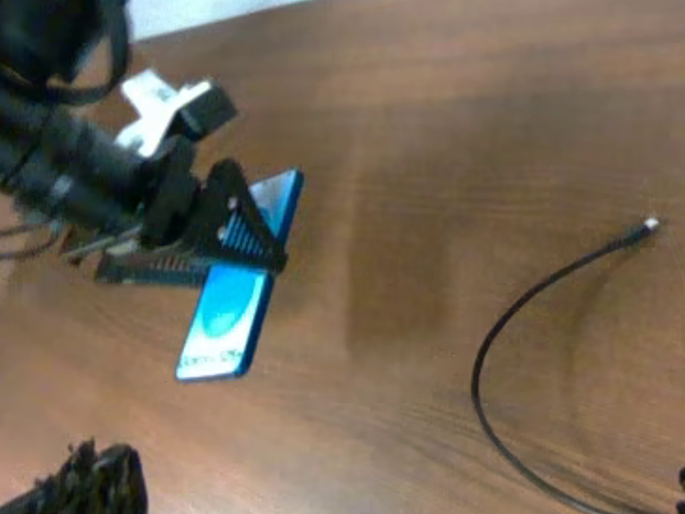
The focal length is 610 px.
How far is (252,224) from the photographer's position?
38.6 cm

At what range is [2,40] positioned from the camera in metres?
0.303

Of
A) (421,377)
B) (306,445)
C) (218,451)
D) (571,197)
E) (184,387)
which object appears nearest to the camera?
(571,197)

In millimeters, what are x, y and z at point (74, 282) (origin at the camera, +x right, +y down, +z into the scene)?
(-322, 31, 789)

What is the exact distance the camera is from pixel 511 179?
407 millimetres

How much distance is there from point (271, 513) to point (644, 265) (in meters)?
0.302

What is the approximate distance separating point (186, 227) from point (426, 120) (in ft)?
0.741

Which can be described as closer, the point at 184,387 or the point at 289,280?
the point at 289,280

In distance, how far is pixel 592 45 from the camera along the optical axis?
403 millimetres

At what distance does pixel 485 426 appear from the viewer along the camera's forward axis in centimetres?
34.9

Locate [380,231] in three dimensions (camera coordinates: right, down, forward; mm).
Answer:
(31, -19, 472)

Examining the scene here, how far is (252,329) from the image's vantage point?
0.391m

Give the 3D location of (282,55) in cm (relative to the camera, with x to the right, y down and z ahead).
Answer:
(-6.3, -22.0, 67.8)

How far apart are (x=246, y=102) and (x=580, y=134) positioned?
16.07 inches

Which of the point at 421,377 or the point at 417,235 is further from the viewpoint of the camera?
the point at 417,235

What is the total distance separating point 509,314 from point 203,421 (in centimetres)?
28.7

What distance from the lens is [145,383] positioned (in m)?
0.603

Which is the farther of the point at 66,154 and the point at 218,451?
the point at 218,451

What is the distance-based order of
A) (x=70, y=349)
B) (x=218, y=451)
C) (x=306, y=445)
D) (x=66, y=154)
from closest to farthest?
1. (x=66, y=154)
2. (x=306, y=445)
3. (x=218, y=451)
4. (x=70, y=349)

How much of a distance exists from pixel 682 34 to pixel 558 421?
0.834ft

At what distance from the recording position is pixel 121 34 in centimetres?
33.3

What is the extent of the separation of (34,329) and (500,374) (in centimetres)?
65.8

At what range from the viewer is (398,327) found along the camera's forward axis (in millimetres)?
423
